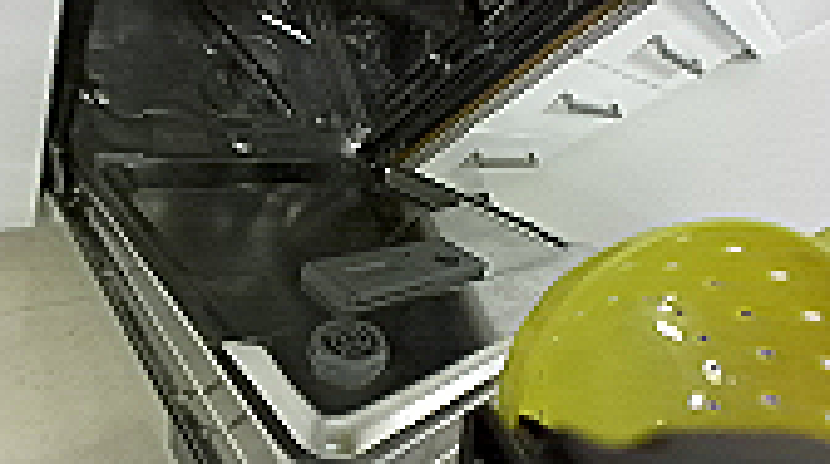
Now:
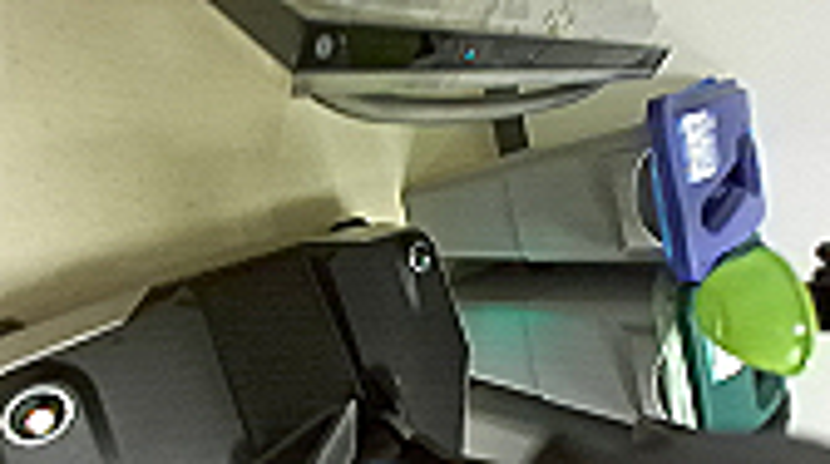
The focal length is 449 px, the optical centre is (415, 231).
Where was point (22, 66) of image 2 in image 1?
[28, 376]
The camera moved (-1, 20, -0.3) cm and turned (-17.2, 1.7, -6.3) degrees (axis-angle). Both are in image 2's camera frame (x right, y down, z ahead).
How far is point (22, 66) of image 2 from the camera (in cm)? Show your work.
In image 1: (28, 376)
Lens distortion: small
With the camera's turn undone = (28, 376) rotated by (17.2, -1.7, 6.3) degrees = (13, 196)
Parallax in y = 196 - 66 = 130 px
Pixels from centre = 196 - 231 = -35 px
Depth = (focal length × move down - pixels from centre × move ahead) / parallax = (449 × 20 - (-35) × (-0.3)) / 130 = (8980 - 10.5) / 130 = 8969.5 / 130 = 69.0 cm
